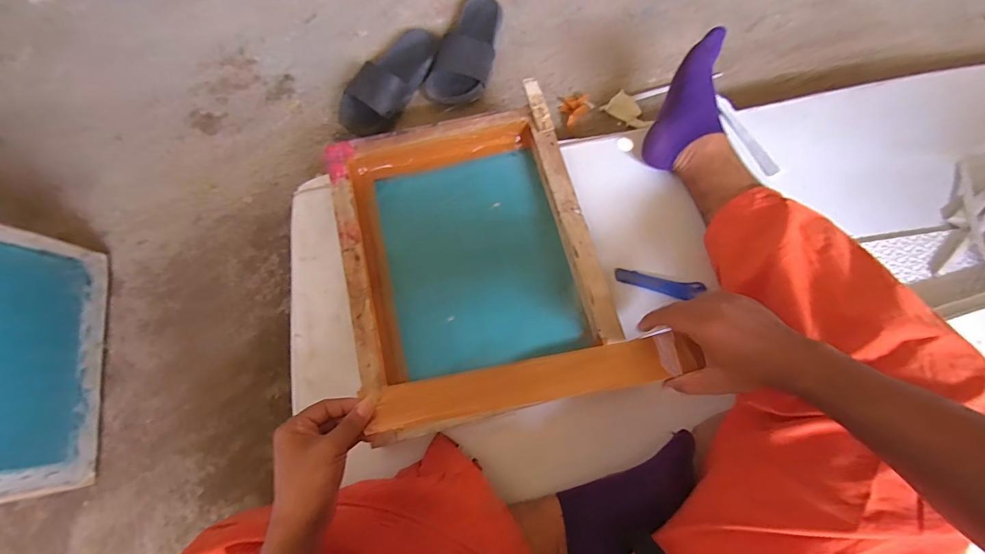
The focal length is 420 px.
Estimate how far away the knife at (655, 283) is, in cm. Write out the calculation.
Edge pixels: (615, 276), (705, 291)
Actual size parallel to the image plane ≈ 14.6 cm
Size in the image = sqrt((705 - 615)^2 + (291 - 276)^2) = 91 px
Distance = focal length * actual size / size in the image = 420 * 14.6 / 91 = 67.4 cm
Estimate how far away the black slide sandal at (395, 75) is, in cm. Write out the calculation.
Edge pixels: (420, 28), (353, 134)
Actual size parallel to the image plane ≈ 24.9 cm
Size in the image = sqrt((420 - 353)^2 + (134 - 28)^2) = 125 px
Distance = focal length * actual size / size in the image = 420 * 24.9 / 125 = 83.7 cm
